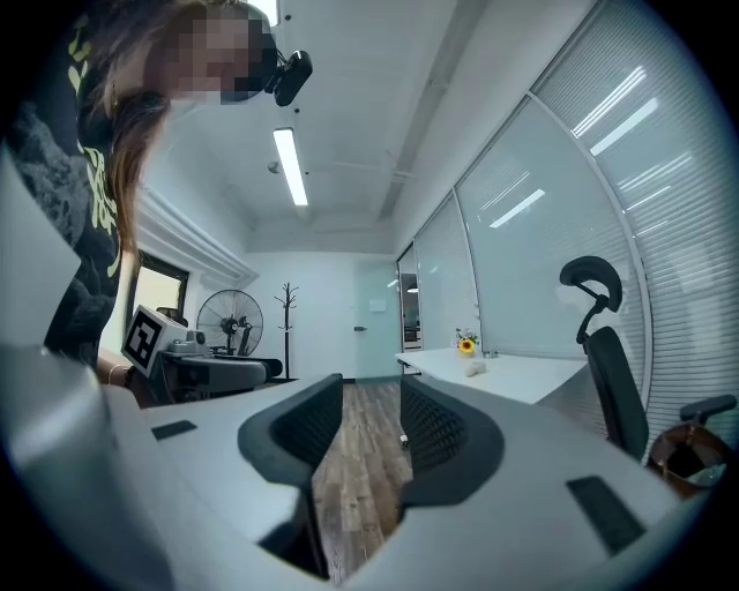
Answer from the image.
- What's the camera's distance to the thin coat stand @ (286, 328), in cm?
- ~248.3cm
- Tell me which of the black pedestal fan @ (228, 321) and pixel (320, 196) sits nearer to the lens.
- The black pedestal fan @ (228, 321)
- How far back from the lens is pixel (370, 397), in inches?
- ~89.6in
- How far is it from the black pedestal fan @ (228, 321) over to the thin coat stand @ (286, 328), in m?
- ~1.041m
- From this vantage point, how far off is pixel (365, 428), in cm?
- ~147.0cm
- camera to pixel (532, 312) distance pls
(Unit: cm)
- ~81.2cm
